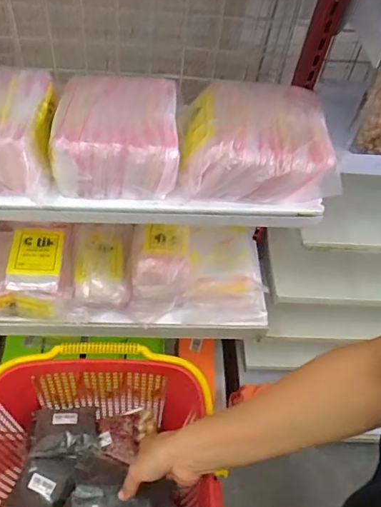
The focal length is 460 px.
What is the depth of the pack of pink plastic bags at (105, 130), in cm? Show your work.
Edges: (48, 142), (179, 142)
Physical span: about 18.0 cm
Span in pixels = 179 - 48 = 131 px
Depth = focal length * physical span / span in pixels = 460 * 18.0 / 131 = 63.2 cm
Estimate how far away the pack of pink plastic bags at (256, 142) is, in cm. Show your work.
Edges: (180, 149), (334, 149)
Physical span: about 21.5 cm
Span in pixels = 334 - 180 = 154 px
Depth = focal length * physical span / span in pixels = 460 * 21.5 / 154 = 64.2 cm
